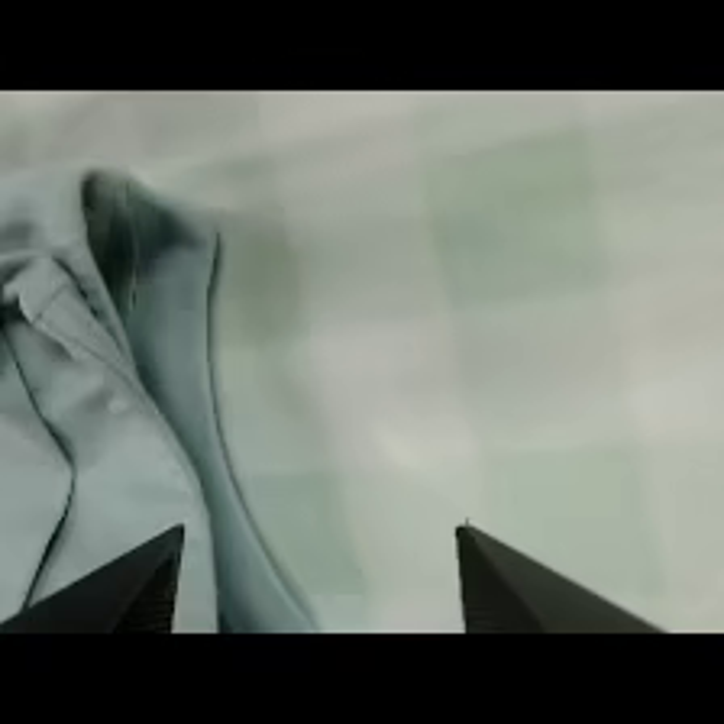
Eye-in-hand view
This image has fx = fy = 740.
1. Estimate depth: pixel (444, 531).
Roughly 20.6 centimeters from the viewpoint.
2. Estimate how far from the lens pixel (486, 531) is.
20.2 centimeters.
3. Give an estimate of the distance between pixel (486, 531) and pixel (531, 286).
It comes to 6.7 centimeters.
